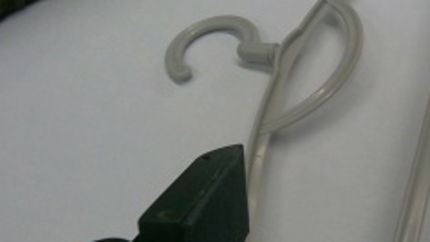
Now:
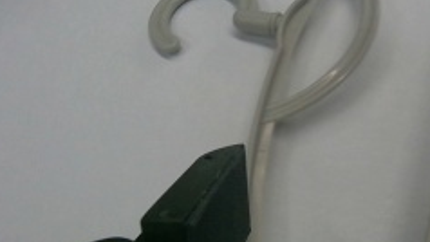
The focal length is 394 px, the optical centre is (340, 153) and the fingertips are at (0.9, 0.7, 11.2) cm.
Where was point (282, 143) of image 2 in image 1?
[277, 153]
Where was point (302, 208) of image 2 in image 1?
[292, 207]
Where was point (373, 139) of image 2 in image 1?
[356, 148]
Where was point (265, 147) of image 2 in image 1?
[261, 156]
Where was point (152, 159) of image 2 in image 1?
[162, 169]
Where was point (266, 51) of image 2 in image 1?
[265, 77]
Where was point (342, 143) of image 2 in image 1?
[329, 151]
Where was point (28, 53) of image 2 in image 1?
[60, 81]
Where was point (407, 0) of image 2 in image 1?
[389, 31]
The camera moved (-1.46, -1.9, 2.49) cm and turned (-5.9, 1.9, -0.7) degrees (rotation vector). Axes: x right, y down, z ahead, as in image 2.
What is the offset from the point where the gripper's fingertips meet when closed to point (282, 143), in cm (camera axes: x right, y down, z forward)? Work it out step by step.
Same point in image 1: (277, 153)
Lens distortion: small
Without the rotation = (277, 153) rotated by (5.9, -1.9, 0.7) degrees = (263, 111)
Disparity in y = 111 - 143 = -32 px
Pixels from centre = 111 - 153 = -42 px
Depth = (focal length × move down - pixels from centre × move ahead) / disparity = (394 × (-1.9) - (-42) × 2.49) / (-32) = (-748.6 - (-104.58)) / (-32) = -644.02 / (-32) = 20.1 cm
Right of the camera = (x - centre x) × depth / focal length = (282 - 340) × 20.1 / 394 = -3.0 cm
Down from the camera = (y - centre y) × depth / focal length = (143 - 153) × 20.1 / 394 = -0.5 cm
From the fingertips = (right, down, depth) - fingertips = (-3.0, -0.5, 20.1) - (0.9, 0.7, 11.2) = (-3.9, -1.2, 8.9) cm
Between the fingers? no
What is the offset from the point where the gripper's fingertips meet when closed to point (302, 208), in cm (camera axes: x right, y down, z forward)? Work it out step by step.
Same point in image 1: (292, 207)
Lens distortion: small
Without the rotation = (292, 207) rotated by (5.9, -1.9, 0.7) degrees = (279, 166)
Disparity in y = 166 - 208 = -42 px
Pixels from centre = 166 - 153 = 13 px
Depth = (focal length × move down - pixels from centre × move ahead) / disparity = (394 × (-1.9) - 13 × 2.49) / (-42) = (-748.6 - 32.37) / (-42) = -780.97 / (-42) = 18.6 cm
Right of the camera = (x - centre x) × depth / focal length = (302 - 340) × 18.6 / 394 = -1.8 cm
Down from the camera = (y - centre y) × depth / focal length = (208 - 153) × 18.6 / 394 = 2.6 cm
From the fingertips = (right, down, depth) - fingertips = (-1.8, 2.6, 18.6) - (0.9, 0.7, 11.2) = (-2.7, 1.9, 7.4) cm
Between the fingers? no
